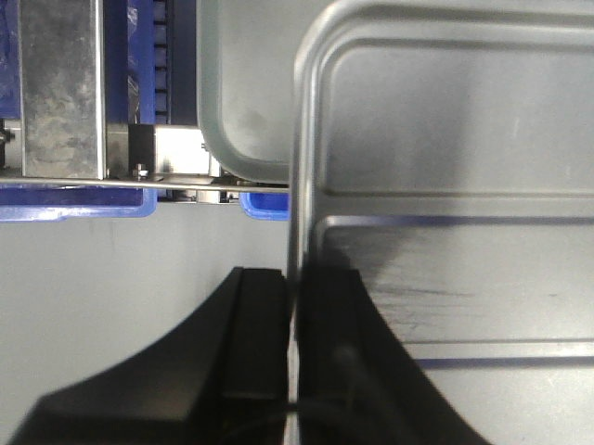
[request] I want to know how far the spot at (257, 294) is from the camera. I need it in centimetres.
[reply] It's about 10.5 centimetres away.
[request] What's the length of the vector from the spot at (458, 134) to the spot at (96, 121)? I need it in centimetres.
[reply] It comes to 18.2 centimetres.
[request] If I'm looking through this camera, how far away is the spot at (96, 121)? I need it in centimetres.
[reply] It's roughly 23.6 centimetres from the lens.
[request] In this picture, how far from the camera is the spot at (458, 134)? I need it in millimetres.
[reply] The depth is 124 millimetres.
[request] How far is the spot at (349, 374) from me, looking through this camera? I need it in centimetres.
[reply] It's 7.7 centimetres away.
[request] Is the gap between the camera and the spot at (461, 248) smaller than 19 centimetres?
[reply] yes
